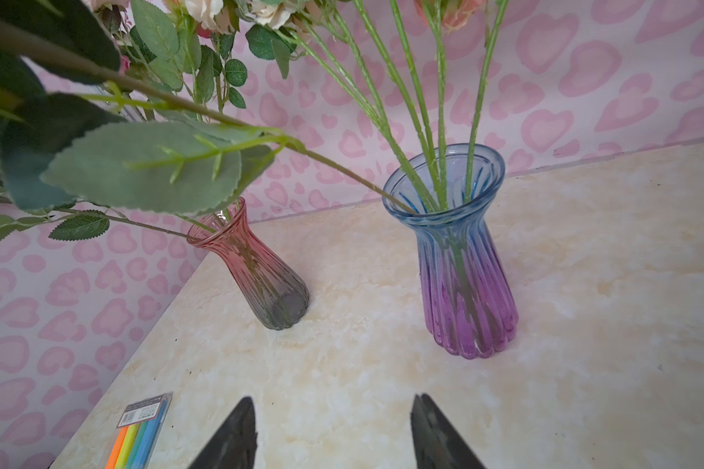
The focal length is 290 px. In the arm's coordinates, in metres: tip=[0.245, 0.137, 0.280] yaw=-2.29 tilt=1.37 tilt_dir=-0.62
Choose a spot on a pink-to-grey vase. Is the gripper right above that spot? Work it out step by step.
Pink-to-grey vase: pixel (254, 275)
Going straight down, the gripper lands: below the image
Offset right in the image ≈ -0.203 m
Offset up in the image ≈ 0.286 m
Image right, in the arm's axes = (cos(yaw), sin(yaw)) = (cos(-2.29), sin(-2.29)) = (-0.659, -0.752)
Image up, in the arm's axes = (-sin(yaw), cos(yaw)) = (0.752, -0.659)
Move = offset right × image right + offset up × image up = -0.203 × (-0.659, -0.752) + 0.286 × (0.752, -0.659) = (0.349, -0.036) m
New position = tip + move = (0.245, 0.137) + (0.349, -0.036) = (0.594, 0.101) m
Distance to move = √(0.349² + (-0.036)²) = 0.351 m
Lined up (within 0.02 m)? 0.351 ≥ 0.02, so no
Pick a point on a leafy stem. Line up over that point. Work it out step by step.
Leafy stem: pixel (138, 165)
Going straight down, the gripper lands: below the image
Offset right in the image ≈ -0.026 m
Offset up in the image ≈ 0.042 m
Image right, in the arm's axes = (cos(yaw), sin(yaw)) = (cos(-2.29), sin(-2.29)) = (-0.659, -0.752)
Image up, in the arm's axes = (-sin(yaw), cos(yaw)) = (0.752, -0.659)
Move = offset right × image right + offset up × image up = -0.026 × (-0.659, -0.752) + 0.042 × (0.752, -0.659) = (0.049, -0.008) m
New position = tip + move = (0.245, 0.137) + (0.049, -0.008) = (0.294, 0.129) m
Distance to move = √(0.049² + (-0.008)²) = 0.050 m
Already lined up (within 0.02 m)? 0.050 ≥ 0.02, so no
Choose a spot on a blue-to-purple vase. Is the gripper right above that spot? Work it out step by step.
Blue-to-purple vase: pixel (464, 275)
Going straight down, the gripper lands: below the image
Offset right in the image ≈ 0.077 m
Offset up in the image ≈ 0.159 m
Image right, in the arm's axes = (cos(yaw), sin(yaw)) = (cos(-2.29), sin(-2.29)) = (-0.659, -0.752)
Image up, in the arm's axes = (-sin(yaw), cos(yaw)) = (0.752, -0.659)
Move = offset right × image right + offset up × image up = 0.077 × (-0.659, -0.752) + 0.159 × (0.752, -0.659) = (0.069, -0.163) m
New position = tip + move = (0.245, 0.137) + (0.069, -0.163) = (0.314, -0.026) m
Distance to move = √(0.069² + (-0.163)²) = 0.177 m
Lined up (within 0.02 m)? 0.177 ≥ 0.02, so no
